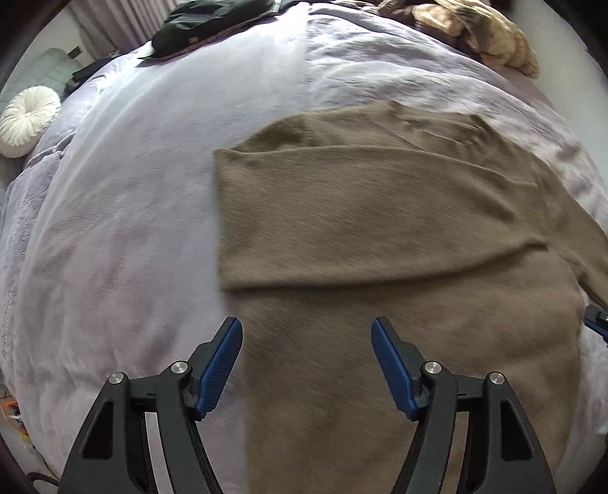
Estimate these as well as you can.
**distance from camera to the spot at (253,241)? Answer in cm. Answer in JSON.**
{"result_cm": 17.6}

**So how far away from us is the spot at (161,226) in this picture? Answer in cm. Answer in JSON.**
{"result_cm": 19.2}

**The spot at (340,352) or the spot at (277,91): which one is nearer the camera? Answer in JSON.**
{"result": "spot at (340,352)"}

**Checking: how far is the spot at (161,226) from the spot at (340,352)? Answer in cm. Answer in JSON.**
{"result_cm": 19.2}

**I want to know how far the spot at (320,175) is from the camera. Answer in cm. Answer in JSON.**
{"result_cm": 19.1}

**depth of the spot at (181,307)
Answer in cm. Answer in JSON.**
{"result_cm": 16.9}

**the depth at the spot at (437,318)? Answer in cm. Answer in JSON.**
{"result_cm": 15.2}

**Can you estimate how far the spot at (253,241) is from the spot at (181,307)? Answer in cm. Answer in JSON.**
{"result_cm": 8.2}

